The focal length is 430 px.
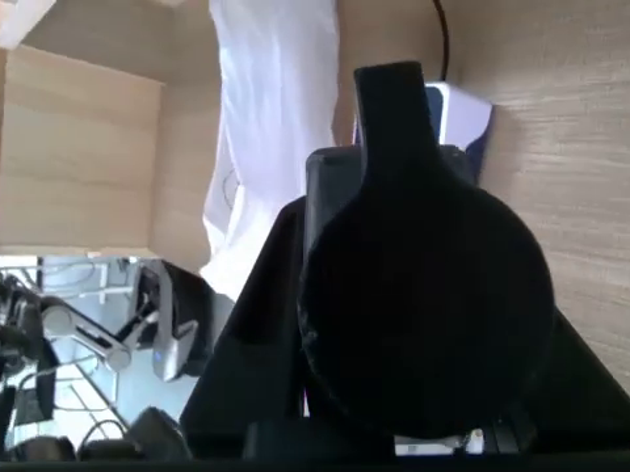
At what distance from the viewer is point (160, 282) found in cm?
200.5

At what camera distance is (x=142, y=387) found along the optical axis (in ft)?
8.62

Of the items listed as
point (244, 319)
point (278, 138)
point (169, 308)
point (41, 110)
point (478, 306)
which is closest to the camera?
point (478, 306)

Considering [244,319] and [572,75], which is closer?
[244,319]

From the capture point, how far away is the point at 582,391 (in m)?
0.07

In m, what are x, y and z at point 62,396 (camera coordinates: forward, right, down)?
(3.215, -1.837, 1.173)

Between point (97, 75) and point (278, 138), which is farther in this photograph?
point (97, 75)

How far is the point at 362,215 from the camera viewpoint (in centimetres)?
6.5

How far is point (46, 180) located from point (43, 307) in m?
1.25

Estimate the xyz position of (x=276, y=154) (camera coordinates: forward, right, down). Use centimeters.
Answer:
(40.6, -3.6, -7.7)

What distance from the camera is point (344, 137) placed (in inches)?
17.54

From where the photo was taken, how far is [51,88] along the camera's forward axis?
71.9 cm

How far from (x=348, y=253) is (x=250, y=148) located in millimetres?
347

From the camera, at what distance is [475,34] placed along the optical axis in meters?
0.35

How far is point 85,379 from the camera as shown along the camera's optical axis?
335.7 centimetres

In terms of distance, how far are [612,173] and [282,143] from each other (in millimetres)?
271

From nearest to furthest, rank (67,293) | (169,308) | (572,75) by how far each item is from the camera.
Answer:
1. (572,75)
2. (169,308)
3. (67,293)

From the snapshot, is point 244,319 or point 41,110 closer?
point 244,319

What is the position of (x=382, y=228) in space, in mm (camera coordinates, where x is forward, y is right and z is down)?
(63, 10, -1)

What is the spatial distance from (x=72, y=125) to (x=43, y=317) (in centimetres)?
128.4

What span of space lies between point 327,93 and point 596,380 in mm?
407

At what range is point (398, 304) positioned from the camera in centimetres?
6.2

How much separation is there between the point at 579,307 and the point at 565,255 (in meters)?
0.04
